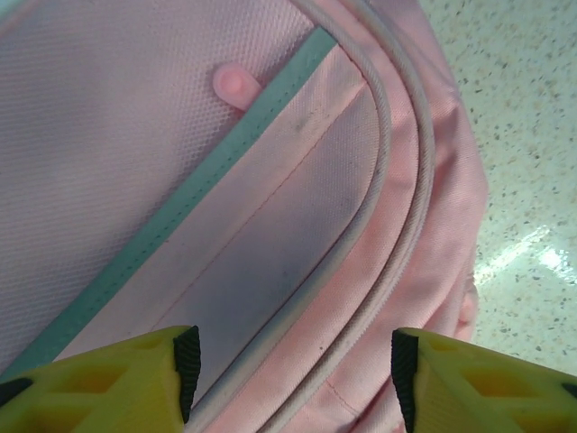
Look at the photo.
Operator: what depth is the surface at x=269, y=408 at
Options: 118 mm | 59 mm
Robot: 118 mm
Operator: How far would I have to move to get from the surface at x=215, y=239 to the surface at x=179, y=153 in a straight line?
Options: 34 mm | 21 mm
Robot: 34 mm
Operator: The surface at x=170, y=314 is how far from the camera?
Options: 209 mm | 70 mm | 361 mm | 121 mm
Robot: 121 mm
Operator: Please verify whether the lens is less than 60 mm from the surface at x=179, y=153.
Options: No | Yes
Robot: No
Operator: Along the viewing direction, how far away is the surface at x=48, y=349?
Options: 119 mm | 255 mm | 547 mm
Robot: 119 mm
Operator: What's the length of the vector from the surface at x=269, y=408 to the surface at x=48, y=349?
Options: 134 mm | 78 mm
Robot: 78 mm
